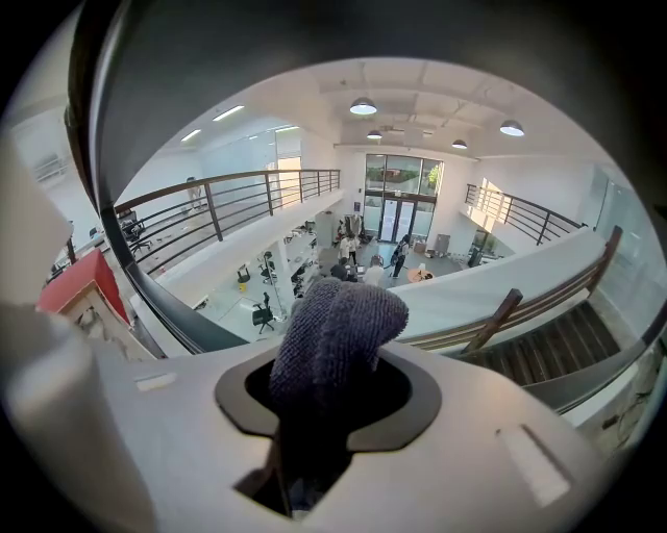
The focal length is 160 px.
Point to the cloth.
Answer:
[337, 325]

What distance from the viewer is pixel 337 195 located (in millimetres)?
6234

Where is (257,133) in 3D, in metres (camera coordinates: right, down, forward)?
(-2.392, -4.101, 3.905)

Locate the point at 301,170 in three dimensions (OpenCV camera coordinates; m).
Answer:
(-0.789, -2.309, 3.572)

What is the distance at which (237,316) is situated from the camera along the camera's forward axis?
14.400ft

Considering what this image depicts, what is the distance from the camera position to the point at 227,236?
2099 millimetres

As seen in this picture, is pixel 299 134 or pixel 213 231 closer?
pixel 213 231

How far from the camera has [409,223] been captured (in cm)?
706.8

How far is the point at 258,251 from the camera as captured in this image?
2479 millimetres

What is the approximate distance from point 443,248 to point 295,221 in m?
7.056

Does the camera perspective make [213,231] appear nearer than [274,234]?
Yes

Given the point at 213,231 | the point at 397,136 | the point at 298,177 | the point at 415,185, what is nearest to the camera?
the point at 213,231

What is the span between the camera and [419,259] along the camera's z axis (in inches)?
264.18

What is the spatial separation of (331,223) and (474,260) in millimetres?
7189

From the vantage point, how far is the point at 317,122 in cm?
373.9

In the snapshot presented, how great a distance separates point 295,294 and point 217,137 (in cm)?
650.5

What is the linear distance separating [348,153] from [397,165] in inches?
85.42

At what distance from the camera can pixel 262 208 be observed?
2.707 m
